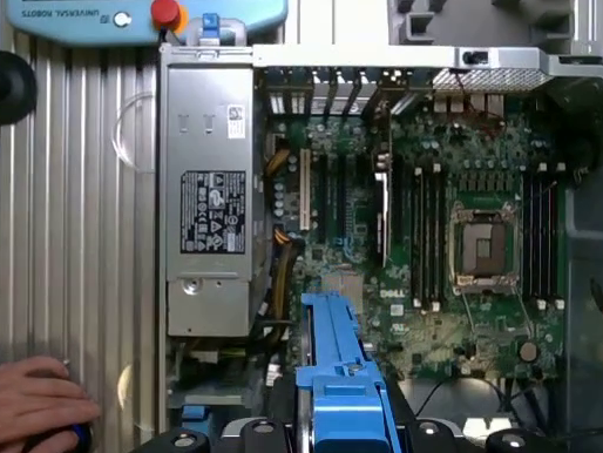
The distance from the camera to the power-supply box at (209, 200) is 36 cm.
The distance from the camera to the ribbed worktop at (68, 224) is 53 cm.
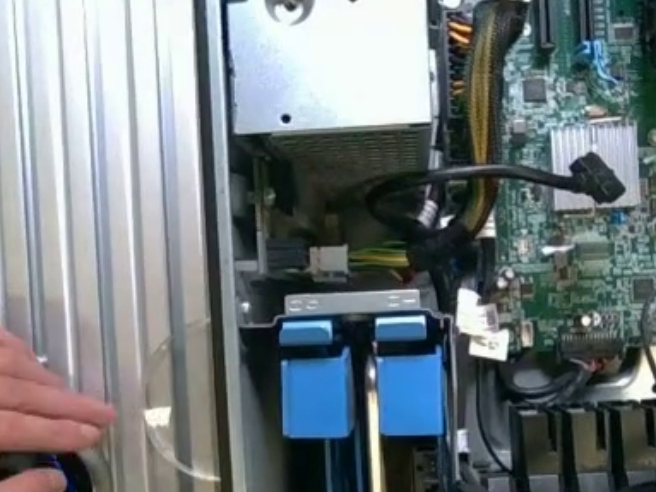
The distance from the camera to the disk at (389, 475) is 22 cm.
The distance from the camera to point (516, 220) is 35 cm.
